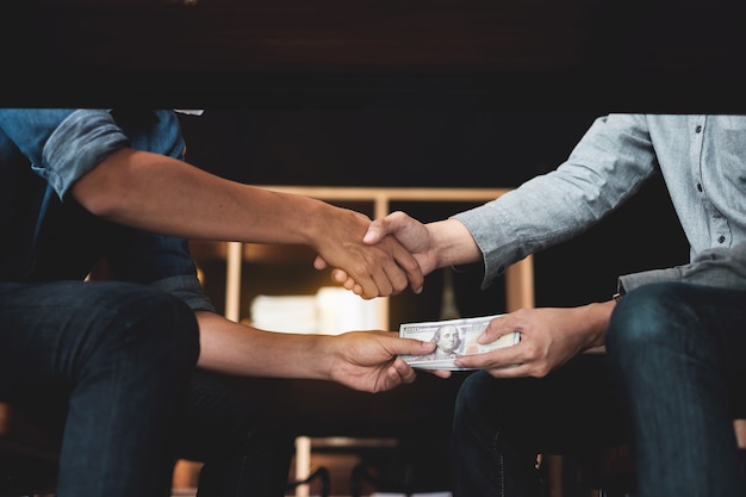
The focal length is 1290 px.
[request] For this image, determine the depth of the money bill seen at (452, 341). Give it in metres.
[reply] 1.603 metres
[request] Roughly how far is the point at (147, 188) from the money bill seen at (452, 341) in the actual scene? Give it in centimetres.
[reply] 42.5 centimetres
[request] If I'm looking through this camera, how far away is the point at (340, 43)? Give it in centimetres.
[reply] 126.9 centimetres
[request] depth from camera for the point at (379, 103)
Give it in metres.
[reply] 1.307 metres
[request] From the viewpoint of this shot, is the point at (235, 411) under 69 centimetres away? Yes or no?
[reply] no
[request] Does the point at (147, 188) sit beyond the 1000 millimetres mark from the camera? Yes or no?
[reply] yes
